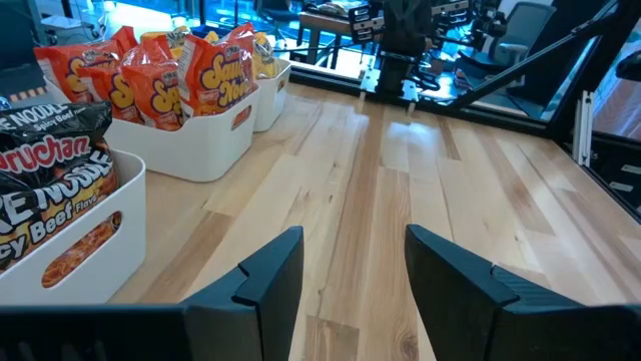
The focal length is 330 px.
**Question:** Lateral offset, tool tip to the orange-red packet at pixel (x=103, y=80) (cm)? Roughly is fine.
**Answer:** left by 23 cm

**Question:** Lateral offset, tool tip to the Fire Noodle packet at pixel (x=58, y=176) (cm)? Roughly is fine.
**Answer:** left by 17 cm

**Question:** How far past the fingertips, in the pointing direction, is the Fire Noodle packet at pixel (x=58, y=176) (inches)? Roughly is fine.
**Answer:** 3 in

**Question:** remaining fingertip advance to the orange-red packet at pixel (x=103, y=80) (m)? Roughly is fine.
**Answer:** 0.23 m

